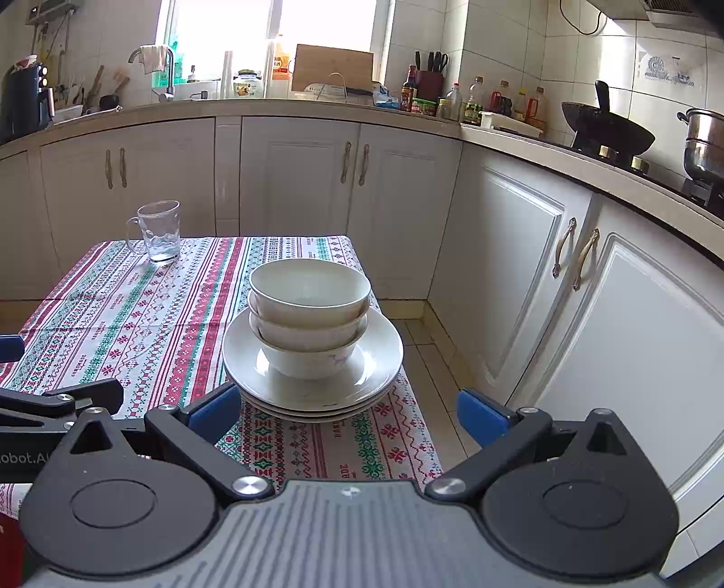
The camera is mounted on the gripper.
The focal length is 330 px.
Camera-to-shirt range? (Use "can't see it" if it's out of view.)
can't see it
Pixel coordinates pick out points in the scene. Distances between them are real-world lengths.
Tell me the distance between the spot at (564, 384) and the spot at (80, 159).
About 63.6 inches
